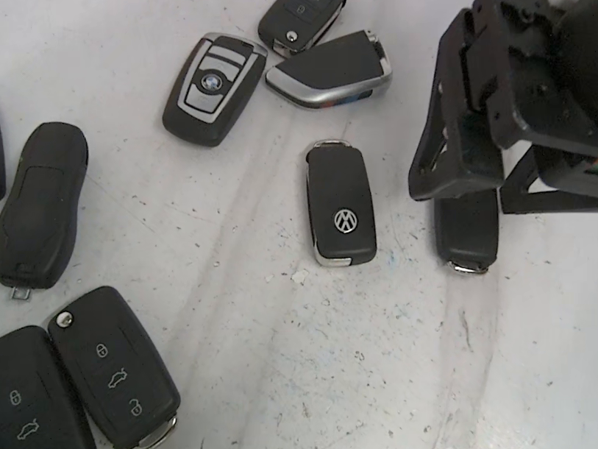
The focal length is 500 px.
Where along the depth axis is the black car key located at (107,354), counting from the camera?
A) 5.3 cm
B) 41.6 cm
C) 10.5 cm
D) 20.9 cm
D
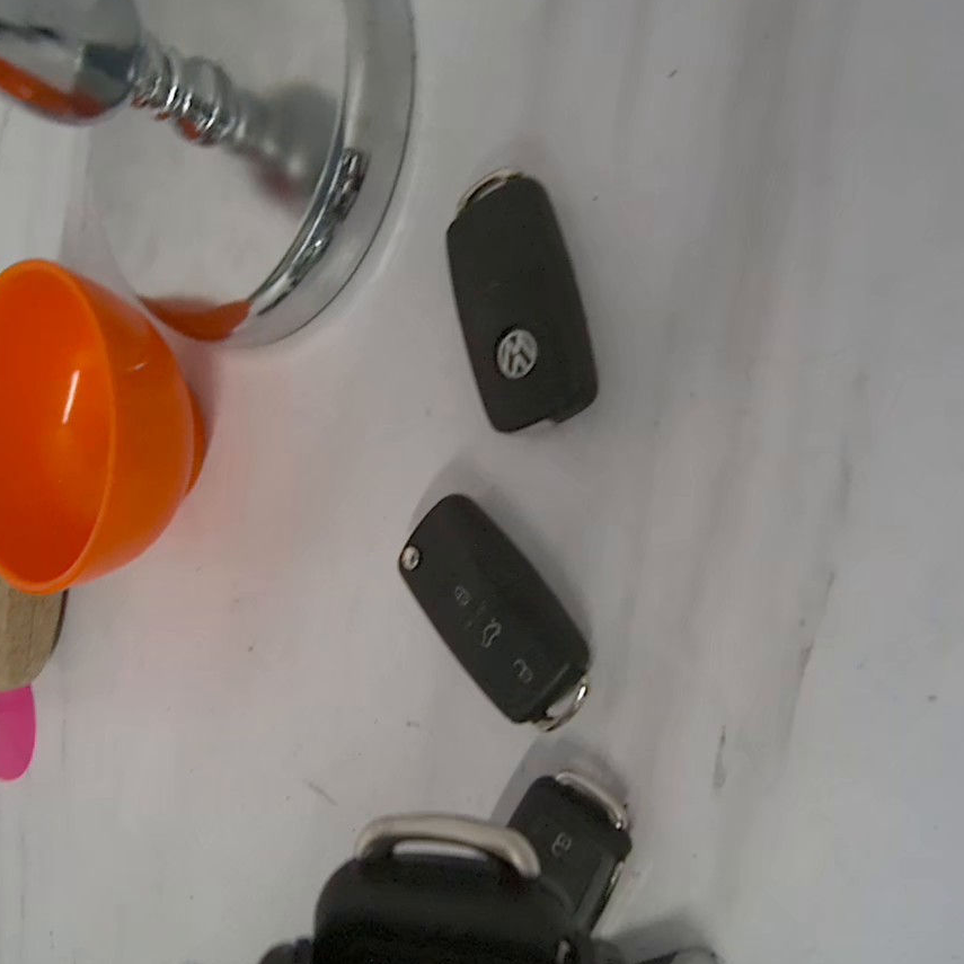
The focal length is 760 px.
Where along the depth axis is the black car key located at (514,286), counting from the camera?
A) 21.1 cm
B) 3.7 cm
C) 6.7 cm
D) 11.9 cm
A
